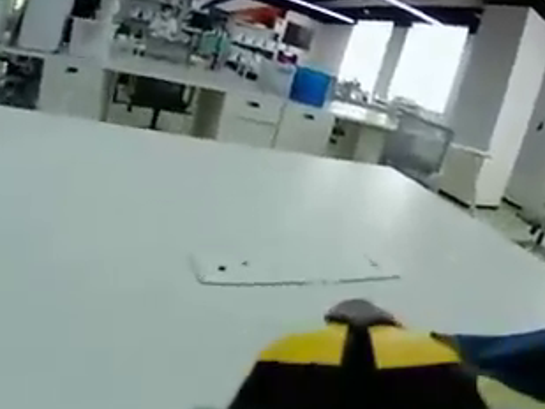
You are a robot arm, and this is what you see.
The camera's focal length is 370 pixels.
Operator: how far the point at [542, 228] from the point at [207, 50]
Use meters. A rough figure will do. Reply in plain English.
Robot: The distance separating the point at [542, 228] and the point at [207, 50] is roughly 5.27 meters.
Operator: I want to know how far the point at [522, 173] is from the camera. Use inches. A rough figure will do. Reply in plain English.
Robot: The camera is separated from the point at [522, 173] by 170 inches.
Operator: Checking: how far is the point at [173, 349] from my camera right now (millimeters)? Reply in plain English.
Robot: The point at [173, 349] lies at roughly 303 millimeters from the camera.
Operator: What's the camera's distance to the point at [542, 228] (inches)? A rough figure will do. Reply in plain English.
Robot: The camera is separated from the point at [542, 228] by 98 inches.
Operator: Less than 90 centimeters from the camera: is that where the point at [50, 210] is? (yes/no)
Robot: yes
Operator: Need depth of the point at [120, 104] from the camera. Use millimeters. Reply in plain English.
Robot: In this image, the depth of the point at [120, 104] is roughly 2900 millimeters.
